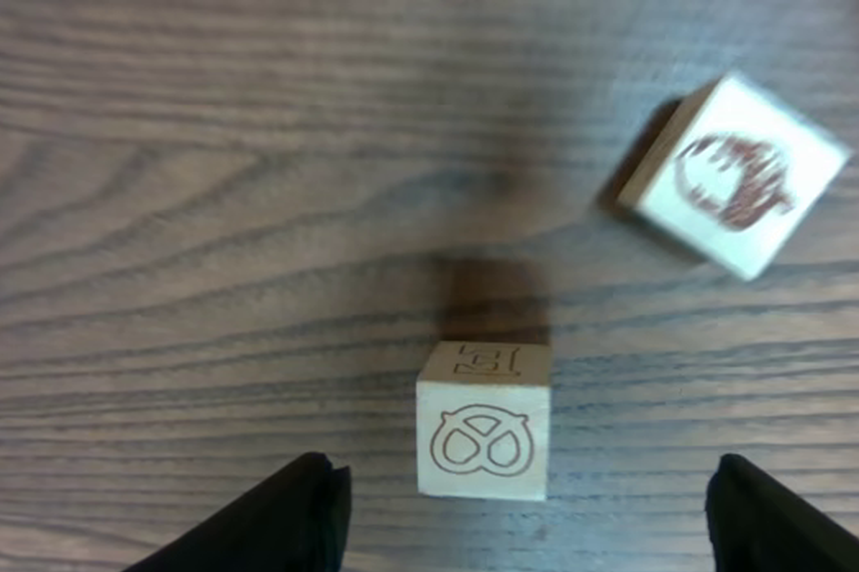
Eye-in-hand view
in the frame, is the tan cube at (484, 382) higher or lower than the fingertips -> higher
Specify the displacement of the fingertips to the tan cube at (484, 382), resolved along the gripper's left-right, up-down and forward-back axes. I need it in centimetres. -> left: 0; up: 0; forward: 3
